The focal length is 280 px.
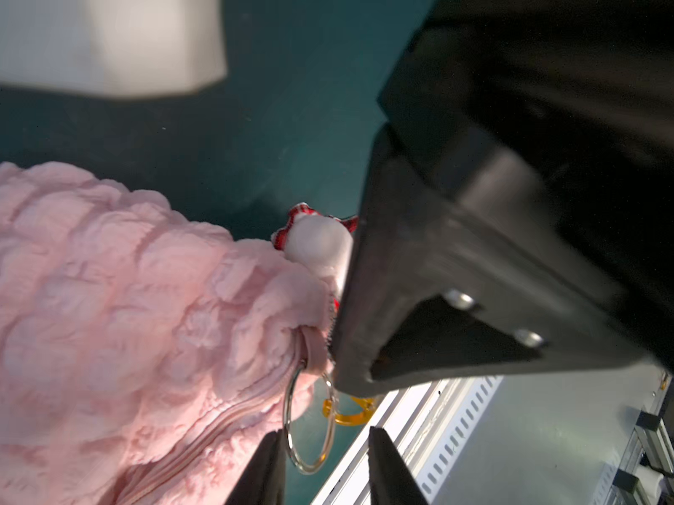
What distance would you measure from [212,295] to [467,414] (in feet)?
1.048

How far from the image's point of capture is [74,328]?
0.320ft

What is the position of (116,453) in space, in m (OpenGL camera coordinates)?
(-0.085, -0.072, -0.102)

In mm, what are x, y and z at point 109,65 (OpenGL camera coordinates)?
(-133, 102, -165)

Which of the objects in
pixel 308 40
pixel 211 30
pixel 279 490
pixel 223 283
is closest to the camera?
pixel 279 490

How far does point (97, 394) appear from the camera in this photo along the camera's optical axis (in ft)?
0.324

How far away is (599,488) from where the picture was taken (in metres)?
0.473

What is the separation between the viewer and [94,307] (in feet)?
0.329

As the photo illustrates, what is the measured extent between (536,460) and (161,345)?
494 mm

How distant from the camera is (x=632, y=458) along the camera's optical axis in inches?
20.47

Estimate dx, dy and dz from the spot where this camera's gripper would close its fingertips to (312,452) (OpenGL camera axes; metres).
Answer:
(-0.004, 0.006, 0.021)

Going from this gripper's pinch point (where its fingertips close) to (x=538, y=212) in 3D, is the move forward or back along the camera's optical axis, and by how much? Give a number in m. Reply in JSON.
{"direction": "back", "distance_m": 0.042}

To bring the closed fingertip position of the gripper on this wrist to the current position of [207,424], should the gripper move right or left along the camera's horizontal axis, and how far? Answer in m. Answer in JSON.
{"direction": "left", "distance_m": 0.052}

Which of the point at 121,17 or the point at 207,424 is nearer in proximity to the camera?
the point at 207,424

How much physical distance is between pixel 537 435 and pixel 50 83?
1.905 feet

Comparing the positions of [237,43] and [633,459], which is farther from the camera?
[633,459]

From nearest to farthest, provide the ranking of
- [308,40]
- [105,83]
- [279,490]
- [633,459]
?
[279,490] → [105,83] → [308,40] → [633,459]

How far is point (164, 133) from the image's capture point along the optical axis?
0.179 metres

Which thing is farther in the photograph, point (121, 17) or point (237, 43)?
point (237, 43)

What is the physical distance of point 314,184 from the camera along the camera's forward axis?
0.743 feet

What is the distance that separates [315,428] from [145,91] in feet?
0.662

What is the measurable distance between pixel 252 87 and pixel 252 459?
21.1 cm

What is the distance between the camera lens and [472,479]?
32.1 cm

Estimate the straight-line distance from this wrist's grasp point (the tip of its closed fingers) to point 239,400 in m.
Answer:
0.038

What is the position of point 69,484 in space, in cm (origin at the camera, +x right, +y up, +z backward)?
(-10.0, -8.0, -9.7)

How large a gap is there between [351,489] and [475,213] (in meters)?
0.284

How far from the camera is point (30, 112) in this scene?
0.150 m
